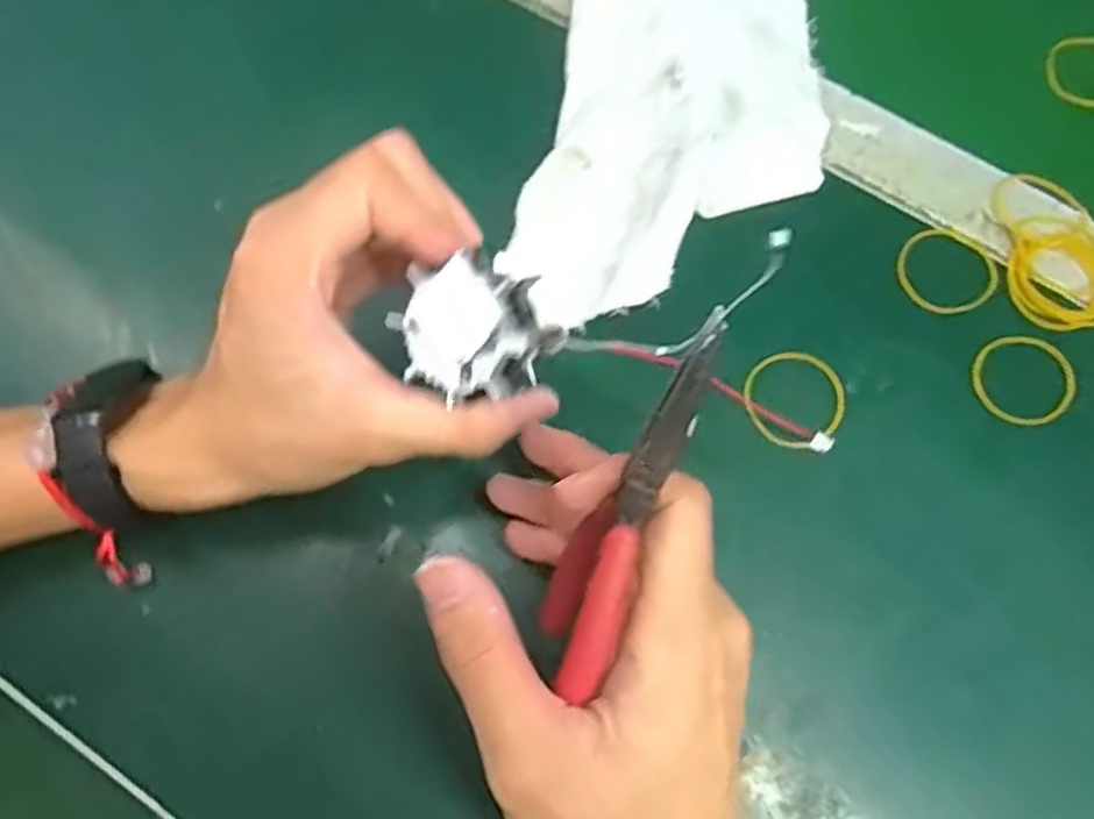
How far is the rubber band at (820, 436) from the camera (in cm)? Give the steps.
Edge pixels: (741, 399), (846, 399)
Actual size ≈ 4.1 cm
Size in the image = 846 - 741 = 105 px
Focal length ≈ 830 px
Distance = focal length * actual size / size in the image = 830 * 4.1 / 105 = 32.4 cm
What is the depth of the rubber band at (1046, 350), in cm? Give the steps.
Edge pixels: (970, 381), (1077, 381)
Actual size ≈ 4.3 cm
Size in the image = 1077 - 970 = 107 px
Distance = focal length * actual size / size in the image = 830 * 4.3 / 107 = 33.4 cm
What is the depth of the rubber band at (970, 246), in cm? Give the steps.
Edge pixels: (895, 271), (999, 271)
Actual size ≈ 4.3 cm
Size in the image = 999 - 895 = 104 px
Distance = focal length * actual size / size in the image = 830 * 4.3 / 104 = 34.3 cm
